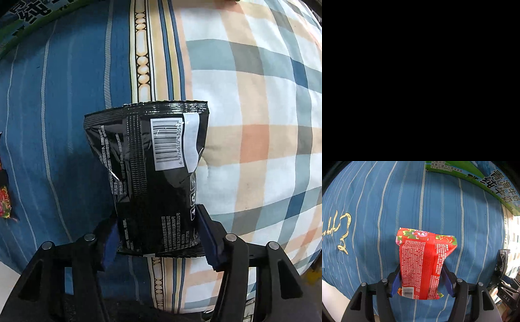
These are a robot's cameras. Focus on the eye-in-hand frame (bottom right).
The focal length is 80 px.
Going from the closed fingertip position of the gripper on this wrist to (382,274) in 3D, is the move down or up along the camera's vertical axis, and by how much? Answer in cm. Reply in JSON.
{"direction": "down", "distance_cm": 3.2}

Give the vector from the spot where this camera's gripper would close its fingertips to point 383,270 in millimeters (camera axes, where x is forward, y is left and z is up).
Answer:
(16, 85, -22)

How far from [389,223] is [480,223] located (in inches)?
7.49

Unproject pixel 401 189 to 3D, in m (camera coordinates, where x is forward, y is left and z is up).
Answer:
(0.115, 0.039, 0.108)

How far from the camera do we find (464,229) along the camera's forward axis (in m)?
0.131

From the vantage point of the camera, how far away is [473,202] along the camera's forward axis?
0.388ft

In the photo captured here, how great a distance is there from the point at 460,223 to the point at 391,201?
14.0 centimetres

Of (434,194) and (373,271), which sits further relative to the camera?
(373,271)

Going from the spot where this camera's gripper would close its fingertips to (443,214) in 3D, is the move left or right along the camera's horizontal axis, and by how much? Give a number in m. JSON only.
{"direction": "right", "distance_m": 0.039}

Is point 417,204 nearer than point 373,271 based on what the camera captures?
Yes

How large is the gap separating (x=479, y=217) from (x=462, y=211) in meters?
0.048

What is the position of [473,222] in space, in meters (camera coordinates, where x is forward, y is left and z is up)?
(0.127, -0.109, 0.049)

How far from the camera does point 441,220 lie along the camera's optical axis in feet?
0.422

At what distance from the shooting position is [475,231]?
131mm

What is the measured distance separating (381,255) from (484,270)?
0.261 meters

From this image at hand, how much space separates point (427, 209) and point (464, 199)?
87mm

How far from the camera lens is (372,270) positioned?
0.483 ft

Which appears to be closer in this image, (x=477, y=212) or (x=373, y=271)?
(x=477, y=212)

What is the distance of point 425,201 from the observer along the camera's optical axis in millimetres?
121

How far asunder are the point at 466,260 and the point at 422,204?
0.146m

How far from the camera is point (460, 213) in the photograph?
125mm

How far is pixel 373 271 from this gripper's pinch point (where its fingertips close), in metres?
0.121

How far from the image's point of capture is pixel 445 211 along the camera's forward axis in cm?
12.5

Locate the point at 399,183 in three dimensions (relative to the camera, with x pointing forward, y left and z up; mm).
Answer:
(110, 44, 124)

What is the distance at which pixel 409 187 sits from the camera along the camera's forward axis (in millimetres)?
114
